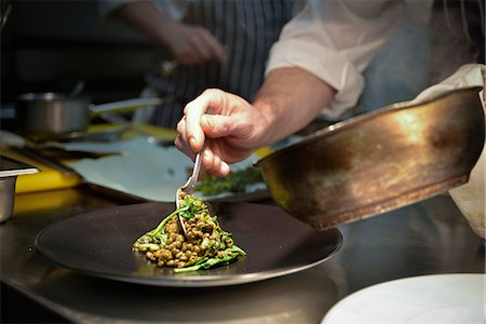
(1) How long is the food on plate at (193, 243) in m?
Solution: ~0.11 m
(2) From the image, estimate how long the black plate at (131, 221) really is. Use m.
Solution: ~0.31 m
